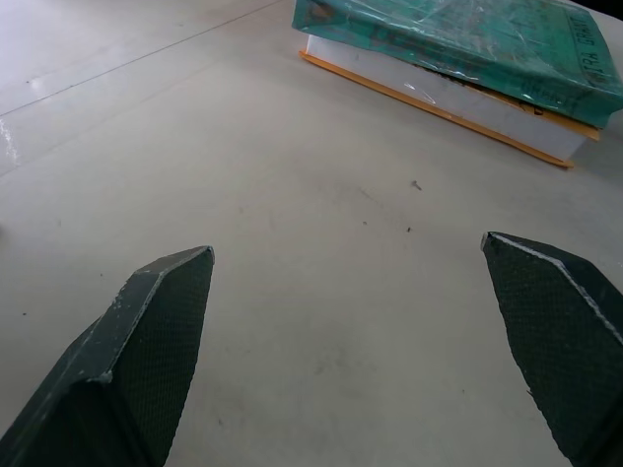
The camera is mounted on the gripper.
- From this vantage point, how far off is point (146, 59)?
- 25.6 cm
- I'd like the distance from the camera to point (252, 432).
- 12.4 cm
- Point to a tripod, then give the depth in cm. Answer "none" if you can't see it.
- none
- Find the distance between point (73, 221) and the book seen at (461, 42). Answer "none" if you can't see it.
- 25.3 cm
